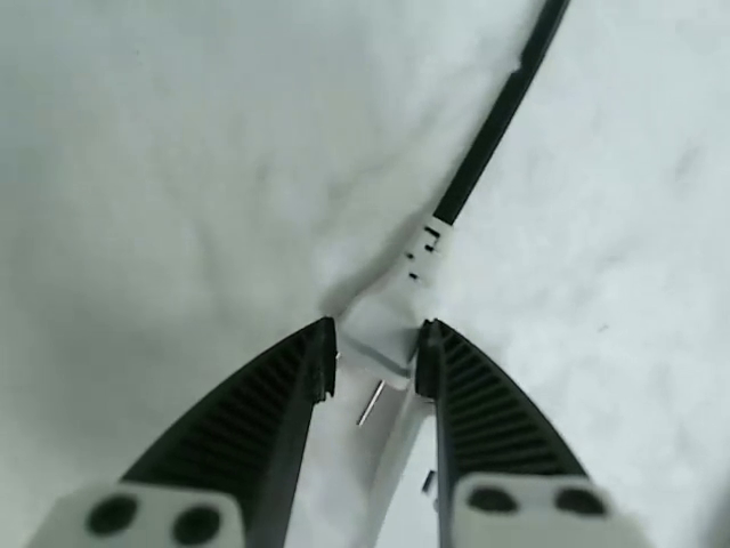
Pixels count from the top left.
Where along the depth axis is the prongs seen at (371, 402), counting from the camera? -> It's roughly 14.4 cm from the lens.
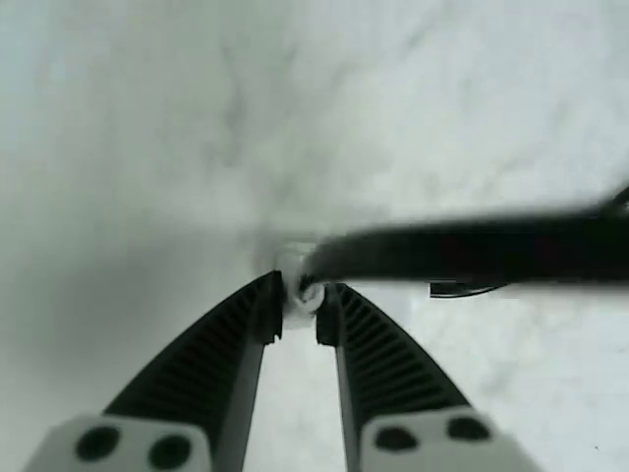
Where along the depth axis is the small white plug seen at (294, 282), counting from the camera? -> It's roughly 13.7 cm from the lens.
